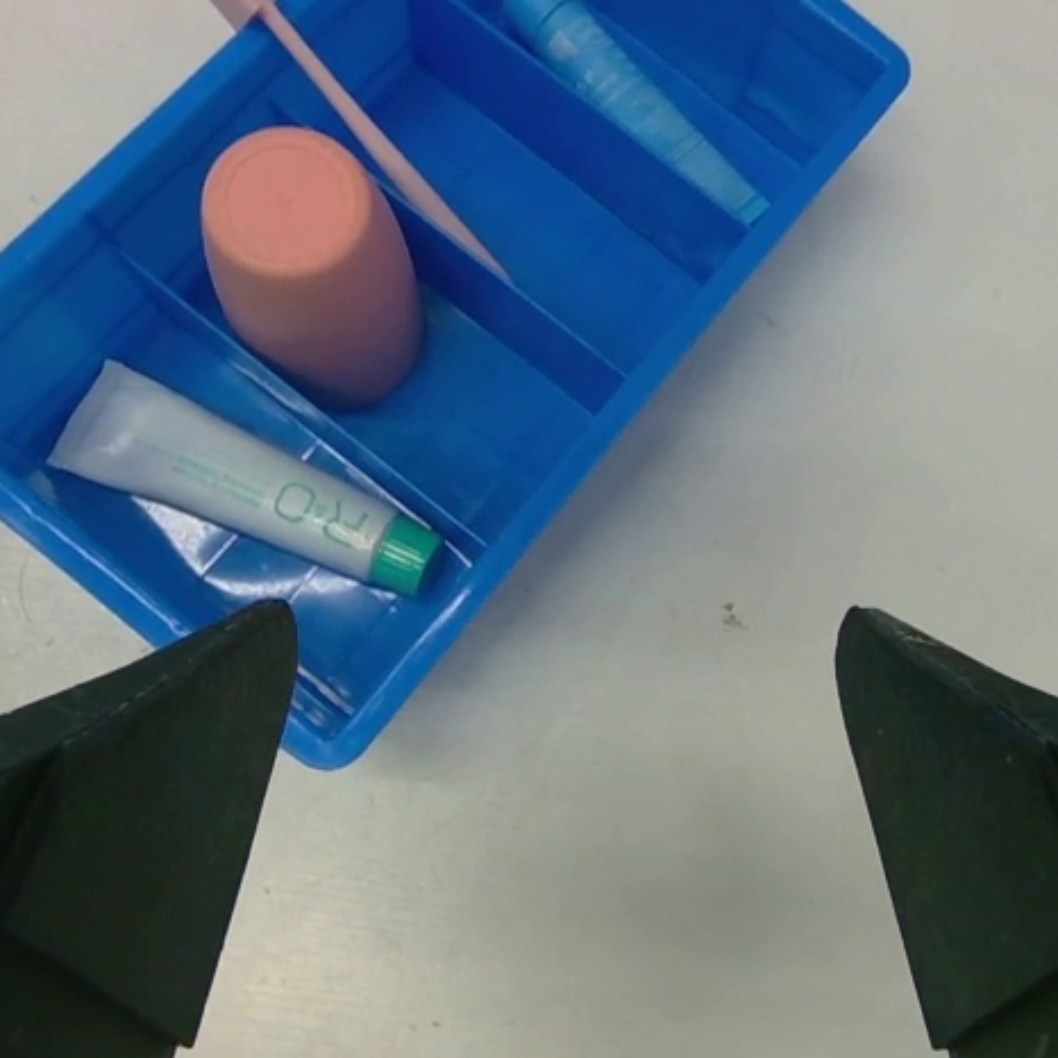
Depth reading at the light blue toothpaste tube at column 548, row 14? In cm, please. 39.3 centimeters
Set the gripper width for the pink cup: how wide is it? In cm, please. 6.7 centimeters
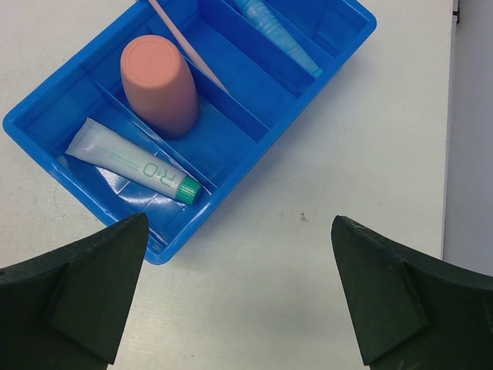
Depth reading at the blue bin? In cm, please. 38.9 centimeters
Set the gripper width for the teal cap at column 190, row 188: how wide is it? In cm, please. 2.2 centimeters
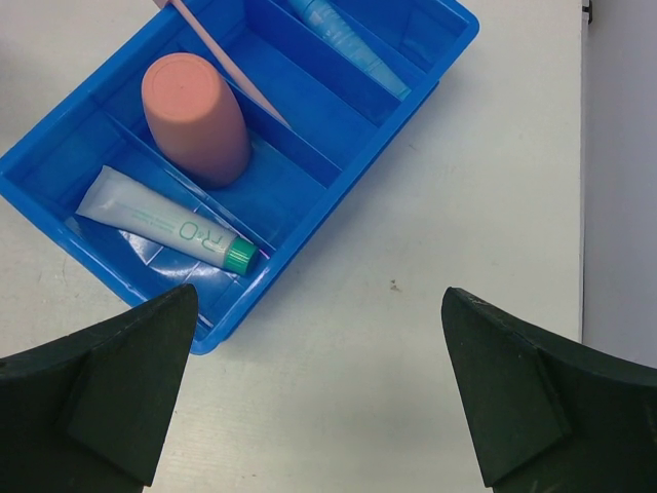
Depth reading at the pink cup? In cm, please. 27.0 centimeters
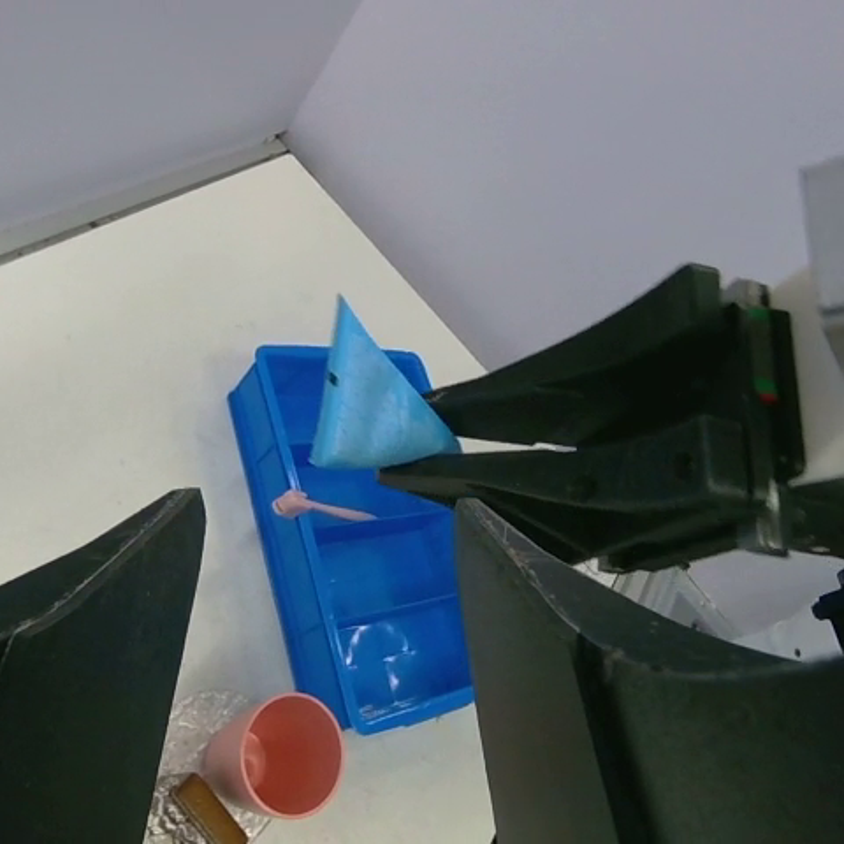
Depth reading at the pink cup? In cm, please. 54.5 centimeters
